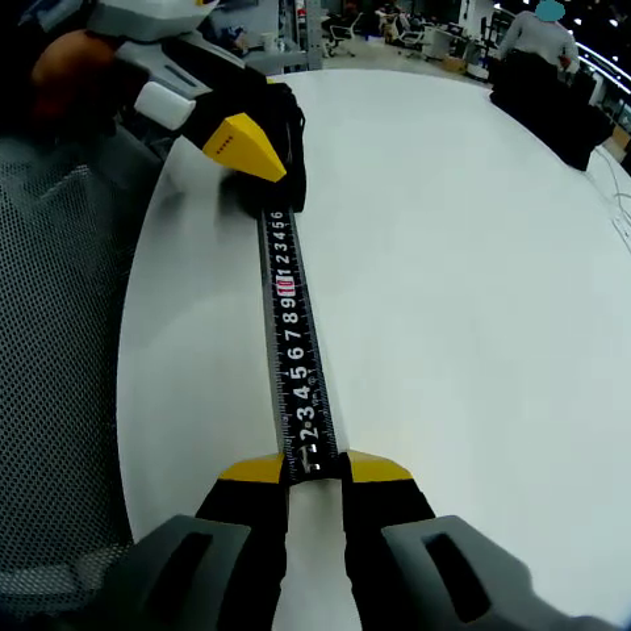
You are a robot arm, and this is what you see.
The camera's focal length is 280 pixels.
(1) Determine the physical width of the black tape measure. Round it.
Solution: 1 in
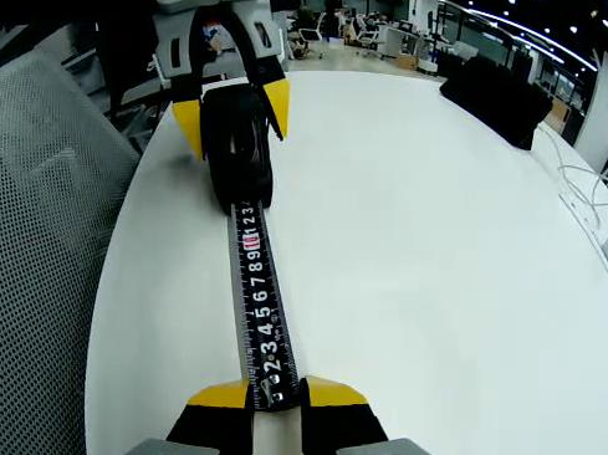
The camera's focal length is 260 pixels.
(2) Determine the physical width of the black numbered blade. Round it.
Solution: 1 in
